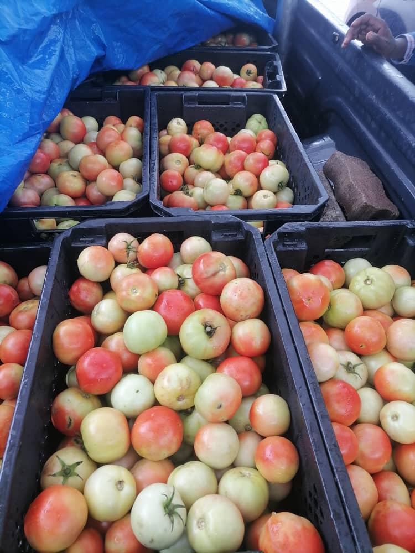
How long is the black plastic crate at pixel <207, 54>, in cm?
52.7 cm
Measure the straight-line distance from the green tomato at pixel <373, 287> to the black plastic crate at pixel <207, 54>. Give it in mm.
881 mm
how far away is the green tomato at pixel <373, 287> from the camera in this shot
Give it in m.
0.744 m
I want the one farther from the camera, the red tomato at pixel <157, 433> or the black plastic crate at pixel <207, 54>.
the black plastic crate
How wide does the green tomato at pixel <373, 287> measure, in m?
0.066 m
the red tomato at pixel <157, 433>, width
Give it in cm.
6.5 cm
